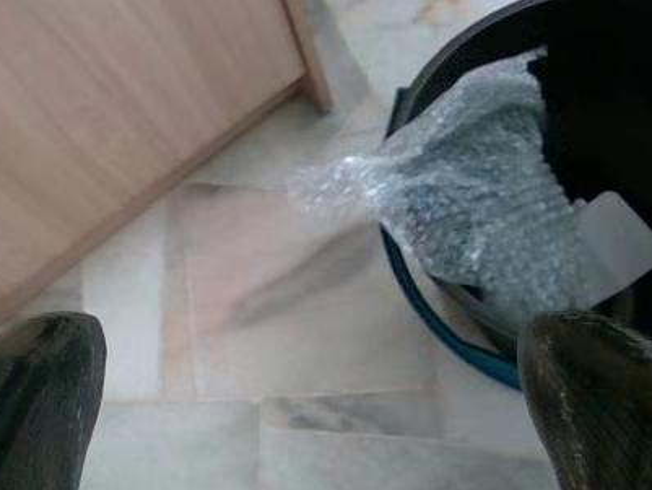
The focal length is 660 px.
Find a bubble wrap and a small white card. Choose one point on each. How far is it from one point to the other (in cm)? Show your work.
Bubble wrap: at (462, 188), depth ≈ 48.9 cm
Small white card: at (625, 248), depth ≈ 66.8 cm
Gap in the image plane ≈ 22.3 cm
Depth gap = 66.8 − 48.9 = 17.9 cm
Distance = √(gap in the image plane² + depth gap²) = √(22.3² + 17.9²) = 28.6 cm
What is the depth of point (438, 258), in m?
0.460
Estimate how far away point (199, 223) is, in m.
0.865
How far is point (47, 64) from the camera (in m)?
0.596
